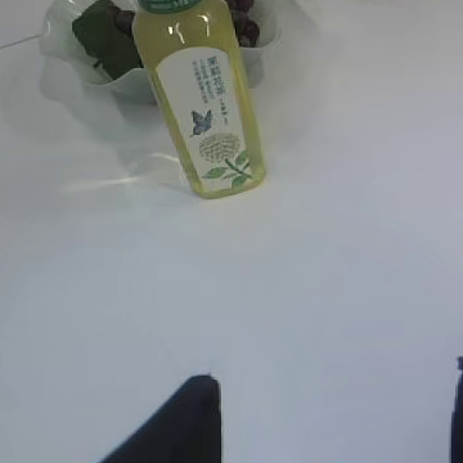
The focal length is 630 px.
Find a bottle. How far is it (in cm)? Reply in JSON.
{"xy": [184, 28], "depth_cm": 37.4}
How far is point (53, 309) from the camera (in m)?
0.430
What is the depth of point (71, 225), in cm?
47.6
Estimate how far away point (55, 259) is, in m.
0.457
